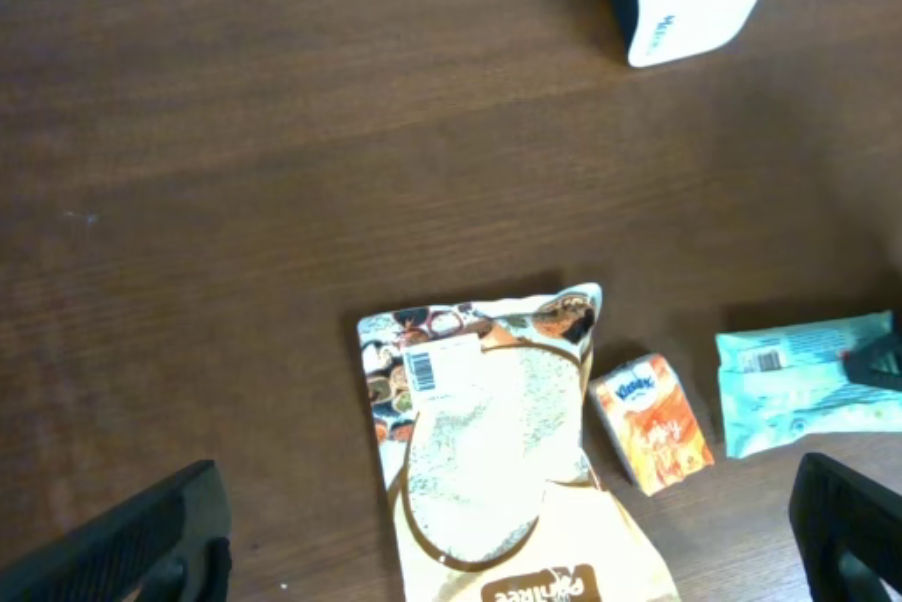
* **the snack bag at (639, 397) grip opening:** 5.3 centimetres
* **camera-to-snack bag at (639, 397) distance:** 34.9 centimetres
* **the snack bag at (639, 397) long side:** 7.6 centimetres
